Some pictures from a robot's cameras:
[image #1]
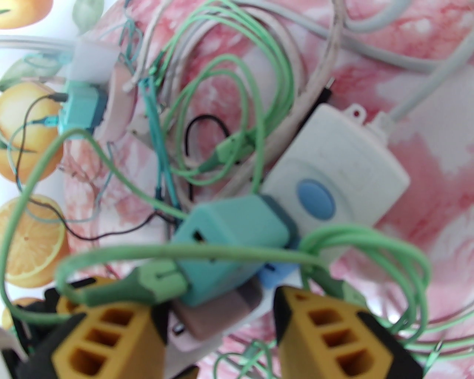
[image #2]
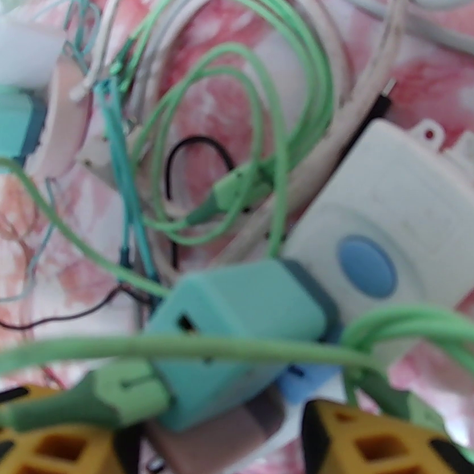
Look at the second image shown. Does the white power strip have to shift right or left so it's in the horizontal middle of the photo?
Left.
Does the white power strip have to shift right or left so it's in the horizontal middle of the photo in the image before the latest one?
Left.
